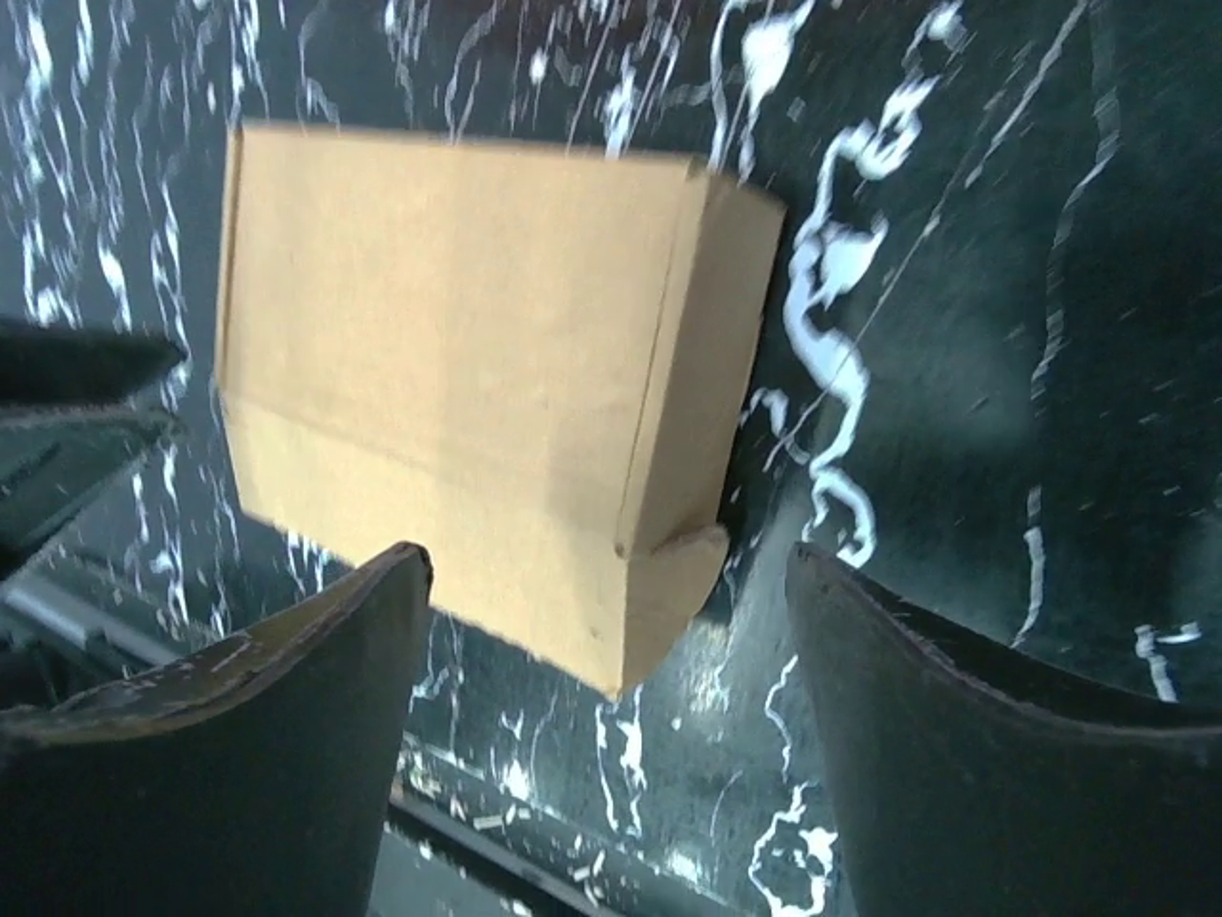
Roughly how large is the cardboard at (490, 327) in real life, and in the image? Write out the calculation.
Physical size ~ 13.5 cm
Opposite edges: (462, 620), (509, 145)
Apparent size = sqrt((509 - 462)**2 + (620 - 145)**2) = 477 px
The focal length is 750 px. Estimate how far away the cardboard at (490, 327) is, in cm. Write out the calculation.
Distance from the camera = focal length * physical size / apparent size = 750 * 13.5 / 477 = 21.2 cm
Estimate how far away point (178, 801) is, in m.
0.064
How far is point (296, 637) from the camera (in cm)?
9.5
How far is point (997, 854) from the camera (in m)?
0.070
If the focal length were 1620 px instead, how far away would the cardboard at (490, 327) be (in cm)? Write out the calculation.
Distance from the camera = focal length * physical size / apparent size = 1620 * 13.5 / 477 = 45.8 cm
